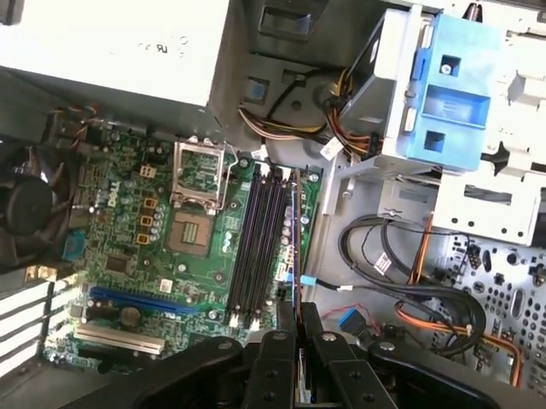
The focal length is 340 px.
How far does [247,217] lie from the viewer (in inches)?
13.21

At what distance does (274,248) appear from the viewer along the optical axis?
33.6 cm

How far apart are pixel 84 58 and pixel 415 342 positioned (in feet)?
1.220

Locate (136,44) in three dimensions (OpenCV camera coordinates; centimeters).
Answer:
(-8.1, -9.6, 19.6)

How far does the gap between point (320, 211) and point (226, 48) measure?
0.190m

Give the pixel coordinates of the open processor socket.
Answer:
(188, 232)

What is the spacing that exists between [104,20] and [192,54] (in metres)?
0.055

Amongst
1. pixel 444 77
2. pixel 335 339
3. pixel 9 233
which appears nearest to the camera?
pixel 335 339

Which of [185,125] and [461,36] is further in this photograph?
[185,125]

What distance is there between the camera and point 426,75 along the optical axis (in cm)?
18.8

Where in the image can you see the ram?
[293, 230]

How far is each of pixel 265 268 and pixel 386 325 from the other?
0.136m

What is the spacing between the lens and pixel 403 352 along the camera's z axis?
4.11 inches

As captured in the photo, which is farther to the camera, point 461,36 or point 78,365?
point 78,365

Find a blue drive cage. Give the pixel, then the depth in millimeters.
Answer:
[452, 95], 190 millimeters

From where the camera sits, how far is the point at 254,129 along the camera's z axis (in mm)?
331

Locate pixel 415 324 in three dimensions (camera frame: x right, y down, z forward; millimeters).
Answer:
(127, 103, 299)

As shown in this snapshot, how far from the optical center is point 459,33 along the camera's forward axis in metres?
0.186

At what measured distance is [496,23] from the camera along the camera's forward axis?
0.195 metres

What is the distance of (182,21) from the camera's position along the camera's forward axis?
196 millimetres
